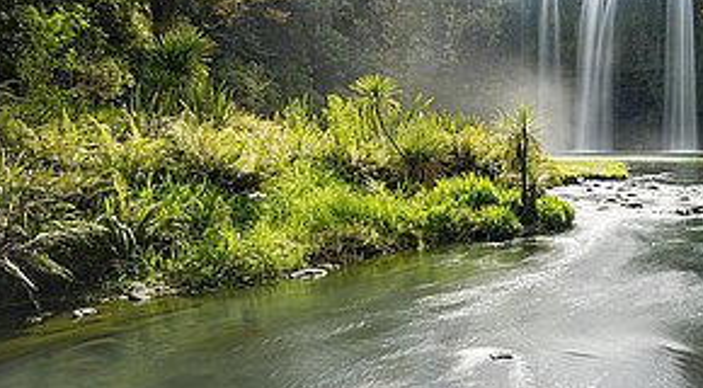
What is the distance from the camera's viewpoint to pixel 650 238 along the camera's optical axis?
371 inches

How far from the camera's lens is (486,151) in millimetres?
12176

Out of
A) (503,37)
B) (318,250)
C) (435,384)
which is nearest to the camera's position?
(435,384)

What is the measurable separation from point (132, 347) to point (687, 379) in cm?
363

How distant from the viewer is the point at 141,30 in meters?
17.4

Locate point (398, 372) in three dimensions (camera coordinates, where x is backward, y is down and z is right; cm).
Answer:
(-469, 111, 31)

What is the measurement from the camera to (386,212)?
924 centimetres

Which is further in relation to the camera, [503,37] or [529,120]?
[503,37]

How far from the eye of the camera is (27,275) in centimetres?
634

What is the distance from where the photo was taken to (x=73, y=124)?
29.2 feet

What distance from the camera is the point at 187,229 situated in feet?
24.3

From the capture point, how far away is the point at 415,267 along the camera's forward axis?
7.94 meters

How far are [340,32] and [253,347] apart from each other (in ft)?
93.6

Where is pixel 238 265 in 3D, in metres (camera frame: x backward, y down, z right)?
(-7.26, 0.68, -1.09)

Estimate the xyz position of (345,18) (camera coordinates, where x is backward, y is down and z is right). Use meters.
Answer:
(-32.48, -8.09, -0.25)

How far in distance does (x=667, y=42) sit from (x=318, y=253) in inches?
1140

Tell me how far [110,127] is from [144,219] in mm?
2424

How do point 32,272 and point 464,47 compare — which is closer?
point 32,272

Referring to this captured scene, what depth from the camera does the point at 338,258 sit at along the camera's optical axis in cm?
831

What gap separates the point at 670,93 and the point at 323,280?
29.6 meters

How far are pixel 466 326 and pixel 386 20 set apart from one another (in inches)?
1115

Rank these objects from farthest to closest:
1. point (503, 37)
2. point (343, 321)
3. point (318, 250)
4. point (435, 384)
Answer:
point (503, 37) > point (318, 250) > point (343, 321) > point (435, 384)

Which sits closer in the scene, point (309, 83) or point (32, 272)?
point (32, 272)
